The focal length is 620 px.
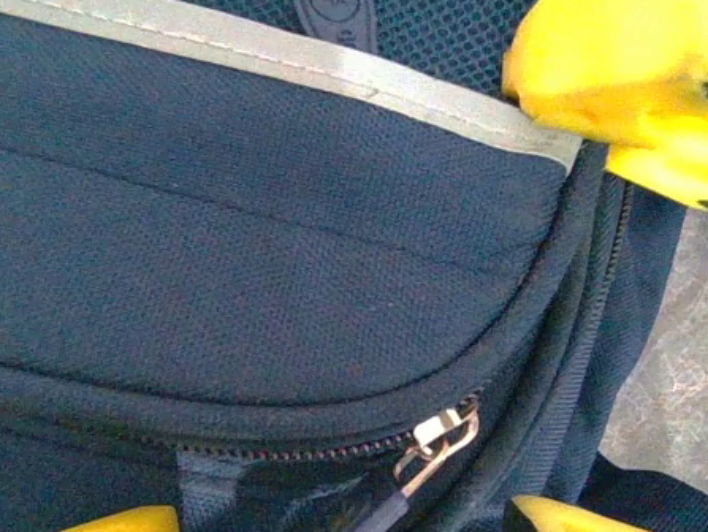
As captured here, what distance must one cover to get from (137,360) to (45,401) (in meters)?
0.013

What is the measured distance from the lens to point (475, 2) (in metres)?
0.106

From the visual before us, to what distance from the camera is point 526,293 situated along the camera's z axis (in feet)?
0.333

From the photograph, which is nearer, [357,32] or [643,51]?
[643,51]

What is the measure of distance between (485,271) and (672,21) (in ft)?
0.140

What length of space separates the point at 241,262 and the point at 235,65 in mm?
29

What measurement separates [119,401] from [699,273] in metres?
0.236

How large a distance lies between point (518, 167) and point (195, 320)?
0.057 m

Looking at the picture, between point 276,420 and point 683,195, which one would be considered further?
point 683,195

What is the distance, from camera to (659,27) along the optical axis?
0.255 ft

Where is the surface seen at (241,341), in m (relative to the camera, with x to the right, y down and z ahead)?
(-0.017, 0.011, 0.092)

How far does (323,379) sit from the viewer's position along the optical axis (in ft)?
0.303

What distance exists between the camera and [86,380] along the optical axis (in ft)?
0.283

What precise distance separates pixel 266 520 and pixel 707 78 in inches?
3.28

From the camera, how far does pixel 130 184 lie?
94mm

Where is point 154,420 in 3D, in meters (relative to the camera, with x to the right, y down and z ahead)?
(-0.028, 0.022, 0.086)

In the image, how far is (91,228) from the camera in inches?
3.60

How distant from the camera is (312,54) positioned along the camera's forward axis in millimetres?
95

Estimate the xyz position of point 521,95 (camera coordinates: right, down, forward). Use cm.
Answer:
(2.7, -2.7, 10.2)

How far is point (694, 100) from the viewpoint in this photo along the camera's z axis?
0.080m
